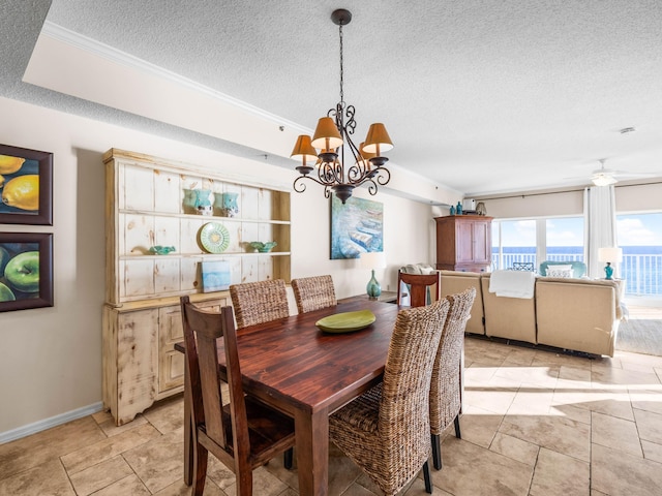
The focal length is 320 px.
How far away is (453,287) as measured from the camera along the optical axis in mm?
4184

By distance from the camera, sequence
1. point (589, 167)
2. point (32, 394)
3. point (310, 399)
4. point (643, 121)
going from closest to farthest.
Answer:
point (310, 399)
point (32, 394)
point (643, 121)
point (589, 167)

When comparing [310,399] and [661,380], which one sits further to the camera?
[661,380]

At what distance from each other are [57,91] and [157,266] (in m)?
1.35

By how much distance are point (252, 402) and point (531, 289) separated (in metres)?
3.31

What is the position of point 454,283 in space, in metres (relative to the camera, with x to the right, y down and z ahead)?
(1.61, 0.47, 4.17)

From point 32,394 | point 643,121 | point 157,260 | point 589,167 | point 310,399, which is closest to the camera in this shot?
point 310,399

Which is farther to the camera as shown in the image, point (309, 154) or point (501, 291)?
point (501, 291)

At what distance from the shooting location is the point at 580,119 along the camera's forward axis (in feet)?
10.6

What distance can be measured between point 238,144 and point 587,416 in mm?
3462

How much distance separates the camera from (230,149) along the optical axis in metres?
3.01

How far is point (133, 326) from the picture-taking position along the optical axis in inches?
88.9

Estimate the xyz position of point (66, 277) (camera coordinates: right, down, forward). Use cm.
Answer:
(-184, 21, 222)

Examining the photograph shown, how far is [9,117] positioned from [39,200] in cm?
54

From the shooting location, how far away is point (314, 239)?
4.16 metres

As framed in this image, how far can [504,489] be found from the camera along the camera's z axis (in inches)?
63.2

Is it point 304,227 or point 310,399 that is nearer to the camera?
point 310,399

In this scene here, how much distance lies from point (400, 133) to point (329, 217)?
1.41m

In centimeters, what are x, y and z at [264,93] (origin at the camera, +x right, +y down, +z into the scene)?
(-55, -129, 265)

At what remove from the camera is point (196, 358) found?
1447 millimetres

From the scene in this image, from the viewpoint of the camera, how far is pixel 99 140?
7.77 feet

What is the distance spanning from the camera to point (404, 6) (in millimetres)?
1703

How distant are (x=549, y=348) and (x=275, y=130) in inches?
154
